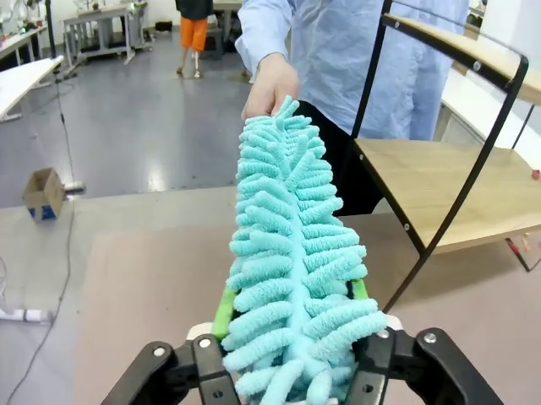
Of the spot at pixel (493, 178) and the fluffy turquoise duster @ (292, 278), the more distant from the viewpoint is the spot at pixel (493, 178).
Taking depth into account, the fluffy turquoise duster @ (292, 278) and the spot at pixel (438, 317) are 39 centimeters apart.
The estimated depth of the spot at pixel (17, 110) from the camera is 262 centimeters.
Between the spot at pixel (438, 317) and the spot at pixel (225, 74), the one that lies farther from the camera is the spot at pixel (225, 74).
